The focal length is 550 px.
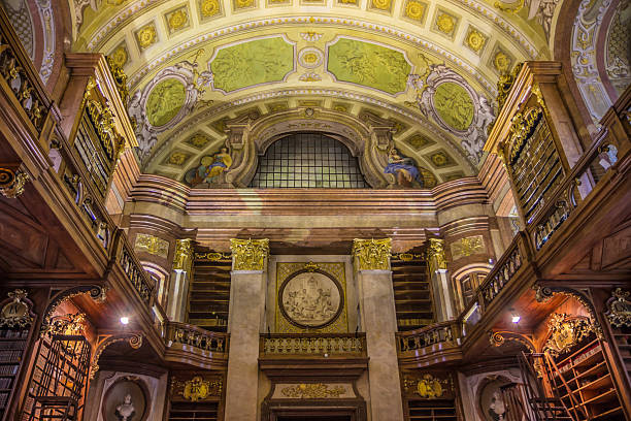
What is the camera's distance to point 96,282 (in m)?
7.15

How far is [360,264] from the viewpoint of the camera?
12.5 m

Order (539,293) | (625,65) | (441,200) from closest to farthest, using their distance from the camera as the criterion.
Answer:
(539,293) → (625,65) → (441,200)

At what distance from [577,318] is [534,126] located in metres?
3.86

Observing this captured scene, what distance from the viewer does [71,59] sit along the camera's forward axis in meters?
9.63

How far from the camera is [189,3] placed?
12.4 metres

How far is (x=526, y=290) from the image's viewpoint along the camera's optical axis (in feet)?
25.2

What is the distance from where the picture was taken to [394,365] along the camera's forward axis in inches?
437

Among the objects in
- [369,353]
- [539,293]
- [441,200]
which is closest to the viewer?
[539,293]

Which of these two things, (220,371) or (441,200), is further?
(441,200)

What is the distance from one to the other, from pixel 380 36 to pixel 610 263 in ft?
27.9

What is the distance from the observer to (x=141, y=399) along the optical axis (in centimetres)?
1038

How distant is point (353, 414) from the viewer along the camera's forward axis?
10719mm

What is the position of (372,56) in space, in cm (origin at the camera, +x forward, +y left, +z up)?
(1403, -145, 390)

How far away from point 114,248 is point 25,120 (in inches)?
108

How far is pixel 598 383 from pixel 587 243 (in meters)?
2.37

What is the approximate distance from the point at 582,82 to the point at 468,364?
5.60m

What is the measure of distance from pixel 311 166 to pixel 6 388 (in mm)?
9553

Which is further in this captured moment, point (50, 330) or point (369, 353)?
point (369, 353)

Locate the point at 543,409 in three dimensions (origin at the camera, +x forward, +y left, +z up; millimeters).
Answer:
(6695, -2755, -2394)

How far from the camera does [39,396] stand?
6.44 metres

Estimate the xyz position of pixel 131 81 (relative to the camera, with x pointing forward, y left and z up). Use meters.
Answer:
(12.12, 4.02, 2.83)

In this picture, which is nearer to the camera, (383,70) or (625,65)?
(625,65)
